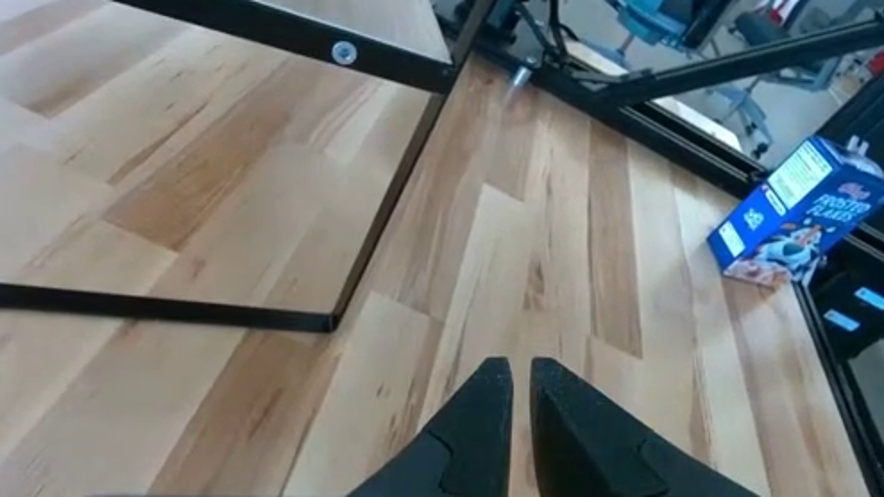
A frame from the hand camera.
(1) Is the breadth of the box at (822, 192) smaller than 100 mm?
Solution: yes
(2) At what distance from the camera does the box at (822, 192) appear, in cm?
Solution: 43.4 cm
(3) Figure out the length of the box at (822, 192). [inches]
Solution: 5.1 in
